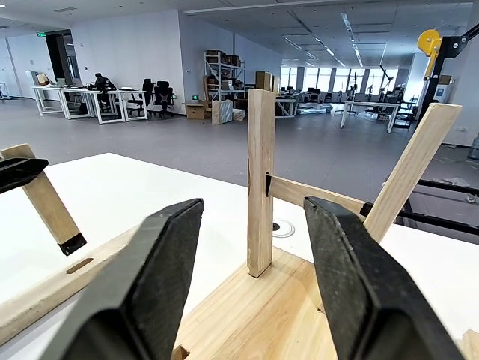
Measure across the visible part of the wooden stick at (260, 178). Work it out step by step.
Actual span ≈ 21.5 cm
Edges: (258, 276), (262, 90)
Apparent span = √((262 − 258)² + (276 − 90)²) = 186 px
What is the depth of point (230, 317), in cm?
23.2
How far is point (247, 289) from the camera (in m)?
0.266
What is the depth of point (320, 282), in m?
0.082
